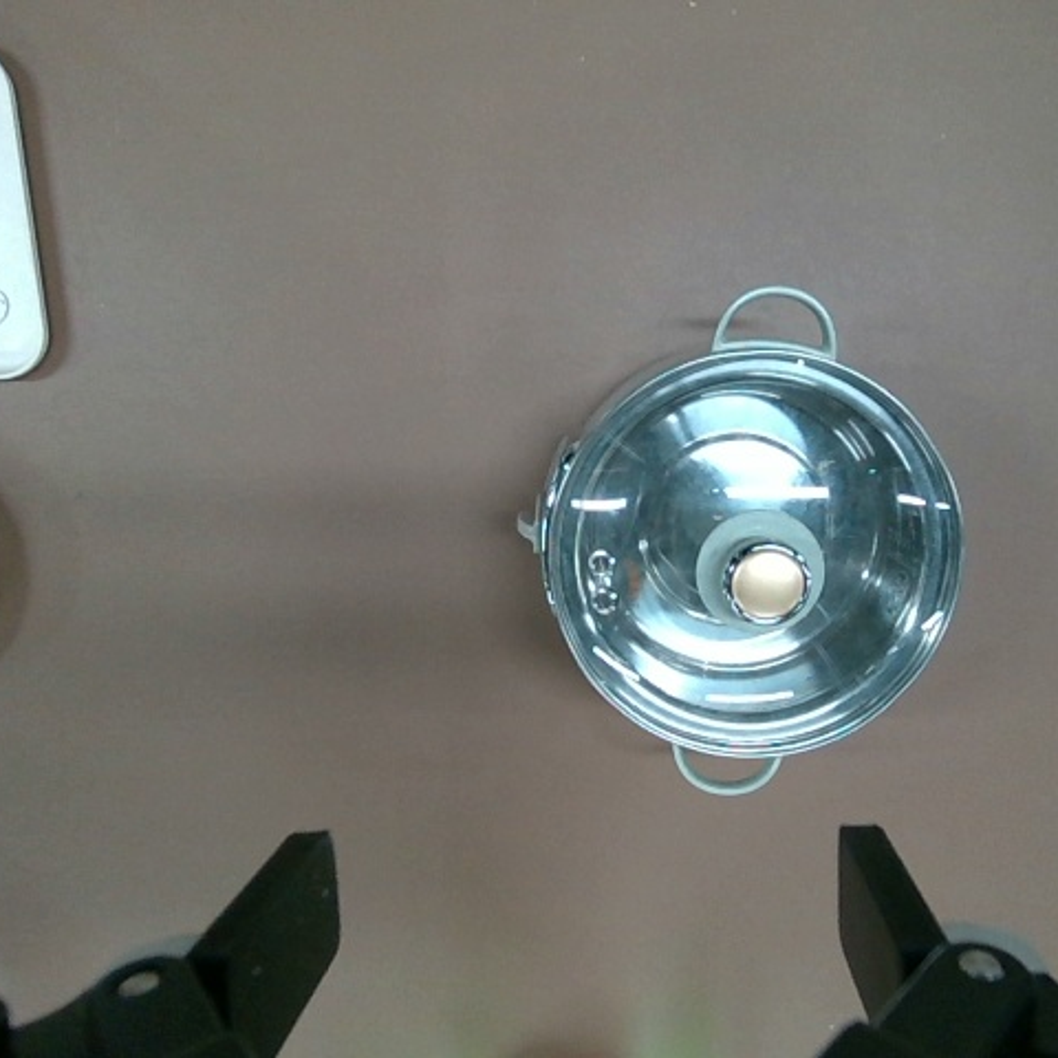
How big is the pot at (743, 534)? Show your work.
Actual span ≈ 23.7 cm
Opposite edges: (589, 680), (913, 421)
Span in pixels = √((913 - 589)² + (680 - 421)²) = 415 px
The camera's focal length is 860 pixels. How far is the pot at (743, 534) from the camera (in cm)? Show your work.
Distance from the camera = focal length × actual span / span in pixels = 860 × 23.7 / 415 = 49.1 cm
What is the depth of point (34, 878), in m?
0.68
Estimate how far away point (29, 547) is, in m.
0.63
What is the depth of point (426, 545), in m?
0.63
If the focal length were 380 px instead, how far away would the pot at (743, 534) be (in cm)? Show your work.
Distance from the camera = focal length × actual span / span in pixels = 380 × 23.7 / 415 = 21.7 cm
